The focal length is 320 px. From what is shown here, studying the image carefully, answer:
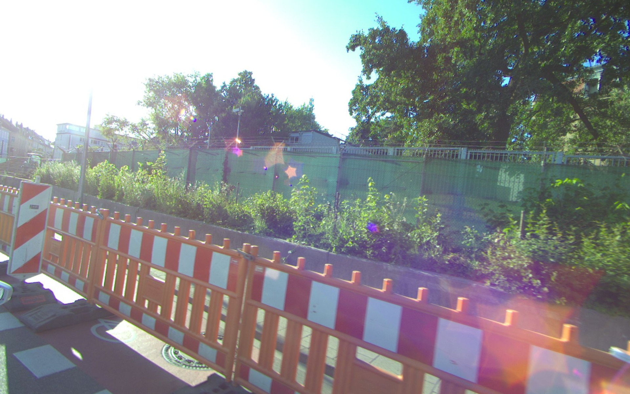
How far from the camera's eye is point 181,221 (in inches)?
308

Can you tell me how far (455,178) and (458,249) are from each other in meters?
1.56

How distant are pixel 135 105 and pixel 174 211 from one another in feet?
167

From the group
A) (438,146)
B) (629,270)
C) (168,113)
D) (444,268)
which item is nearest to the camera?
(629,270)

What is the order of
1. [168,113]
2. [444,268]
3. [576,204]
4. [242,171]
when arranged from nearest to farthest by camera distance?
[444,268] → [576,204] → [242,171] → [168,113]

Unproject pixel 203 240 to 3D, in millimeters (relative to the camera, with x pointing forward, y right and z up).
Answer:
(7223, -2508, -735)

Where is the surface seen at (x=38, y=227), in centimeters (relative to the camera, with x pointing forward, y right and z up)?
(381, -327, -24)

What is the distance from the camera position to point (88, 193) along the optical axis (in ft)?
43.0

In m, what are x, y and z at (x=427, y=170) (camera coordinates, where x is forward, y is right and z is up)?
(7.83, 2.68, 0.83)

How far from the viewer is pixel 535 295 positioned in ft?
12.4

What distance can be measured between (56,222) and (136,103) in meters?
55.6

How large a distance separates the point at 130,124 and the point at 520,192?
5918 centimetres

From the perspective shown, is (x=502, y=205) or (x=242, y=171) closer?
(x=502, y=205)

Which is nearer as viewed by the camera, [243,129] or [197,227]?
[197,227]

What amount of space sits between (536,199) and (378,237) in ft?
11.9

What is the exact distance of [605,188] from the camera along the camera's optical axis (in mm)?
5915

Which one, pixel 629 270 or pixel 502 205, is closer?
pixel 629 270

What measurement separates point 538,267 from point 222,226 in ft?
19.0

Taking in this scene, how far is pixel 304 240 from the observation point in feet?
19.7

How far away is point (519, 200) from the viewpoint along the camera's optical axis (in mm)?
6661

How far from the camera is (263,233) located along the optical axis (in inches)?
254

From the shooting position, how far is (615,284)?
3.48m

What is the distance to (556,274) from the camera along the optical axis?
11.8 feet
